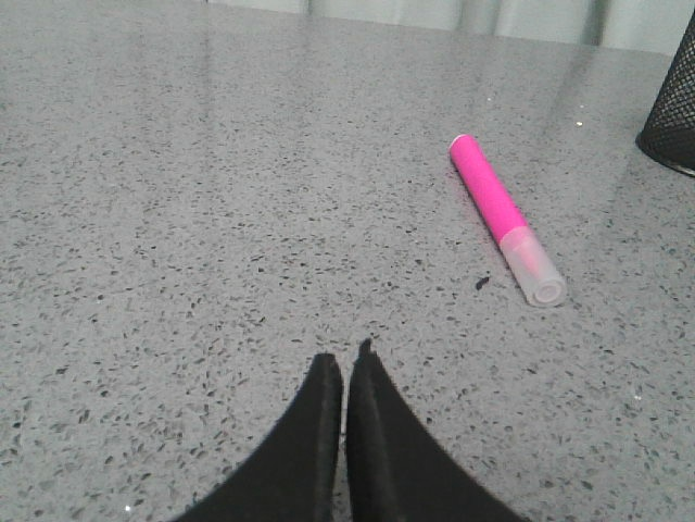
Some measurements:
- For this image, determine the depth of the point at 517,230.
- It's 23.2 cm away.
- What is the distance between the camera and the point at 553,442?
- Looks like 16.0 cm.
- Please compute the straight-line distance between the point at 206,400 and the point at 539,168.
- I'd say 23.4 cm.
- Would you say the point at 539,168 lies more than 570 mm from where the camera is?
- no
